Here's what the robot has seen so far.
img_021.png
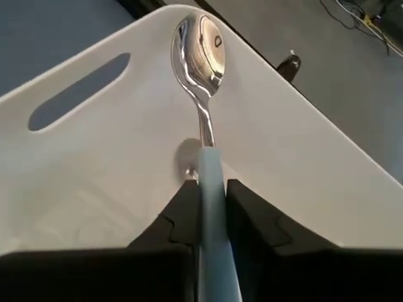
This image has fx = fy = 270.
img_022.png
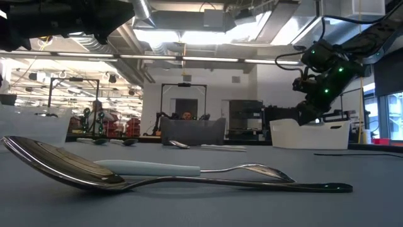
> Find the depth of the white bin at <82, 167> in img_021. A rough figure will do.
159 millimetres.
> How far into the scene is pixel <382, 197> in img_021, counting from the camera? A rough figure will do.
163 millimetres.
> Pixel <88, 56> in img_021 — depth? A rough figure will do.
106 millimetres.
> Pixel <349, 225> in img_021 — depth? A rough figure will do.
175 millimetres.
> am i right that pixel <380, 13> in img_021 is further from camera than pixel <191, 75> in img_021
Yep.
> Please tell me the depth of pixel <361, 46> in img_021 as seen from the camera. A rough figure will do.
2128 millimetres.
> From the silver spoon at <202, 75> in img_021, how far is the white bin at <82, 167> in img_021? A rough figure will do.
90 millimetres.
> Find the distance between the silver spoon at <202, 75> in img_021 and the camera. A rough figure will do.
126 millimetres.
